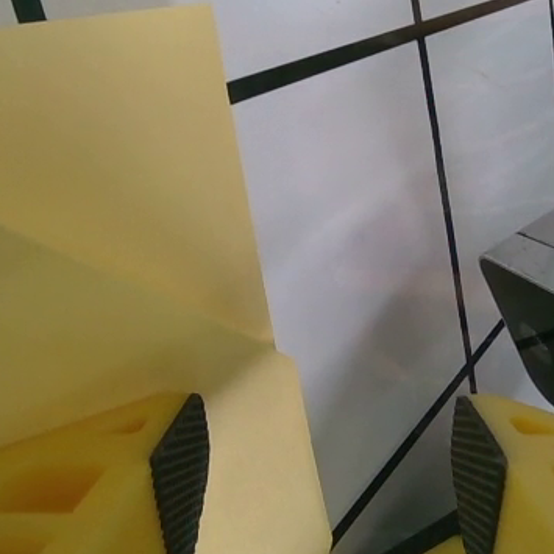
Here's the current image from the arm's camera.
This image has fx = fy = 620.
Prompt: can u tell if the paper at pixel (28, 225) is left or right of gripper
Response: Left.

